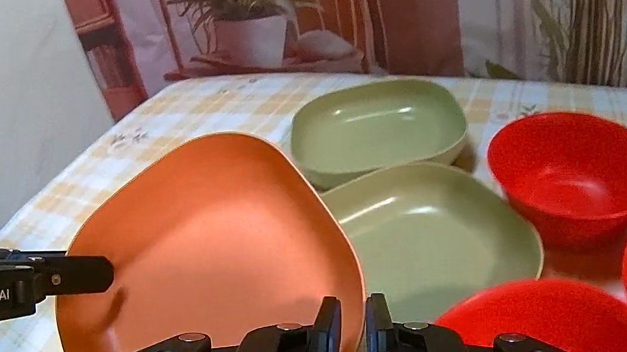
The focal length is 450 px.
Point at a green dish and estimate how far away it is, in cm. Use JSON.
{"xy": [350, 133], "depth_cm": 42.7}
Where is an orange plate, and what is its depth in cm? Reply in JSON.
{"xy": [221, 243], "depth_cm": 20.4}
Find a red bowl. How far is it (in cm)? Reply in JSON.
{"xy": [575, 173], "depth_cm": 30.5}
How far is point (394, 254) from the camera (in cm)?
29.5
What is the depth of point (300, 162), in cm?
37.6
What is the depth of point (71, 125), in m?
1.038
